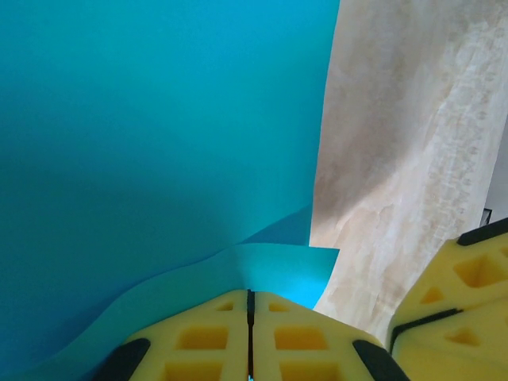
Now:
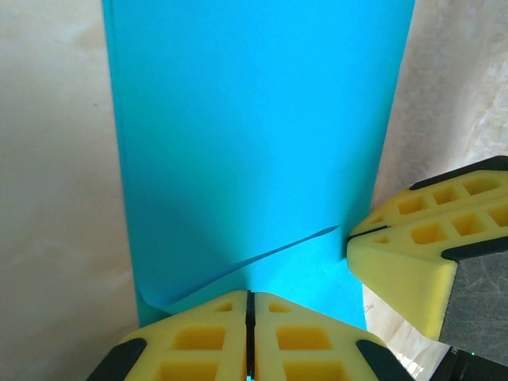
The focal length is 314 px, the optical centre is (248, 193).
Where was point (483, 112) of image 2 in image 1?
[441, 99]
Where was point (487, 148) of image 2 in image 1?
[446, 145]
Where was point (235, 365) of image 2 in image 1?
on the gripper
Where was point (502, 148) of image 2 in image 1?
[459, 144]
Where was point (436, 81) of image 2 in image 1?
[386, 56]
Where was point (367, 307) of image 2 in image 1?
hidden
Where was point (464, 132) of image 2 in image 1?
[422, 123]
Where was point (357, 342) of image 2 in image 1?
on the gripper
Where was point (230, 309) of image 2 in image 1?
on the gripper
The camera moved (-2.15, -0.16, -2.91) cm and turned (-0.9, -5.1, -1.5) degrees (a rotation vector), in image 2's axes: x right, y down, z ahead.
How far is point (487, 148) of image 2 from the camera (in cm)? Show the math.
In image 1: (446, 145)
Lens distortion: small
Corrected for the turn = (446, 145) rotated by (0.9, 5.1, 1.5) degrees = (489, 143)
Parallax in y = 143 − 148 = -5 px, too small to triangulate
Estimated depth ≈ 23.2 cm
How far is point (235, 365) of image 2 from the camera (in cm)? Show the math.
In image 1: it moves with the camera, so can't triangulate
Estimated depth ≈ 5.5 cm
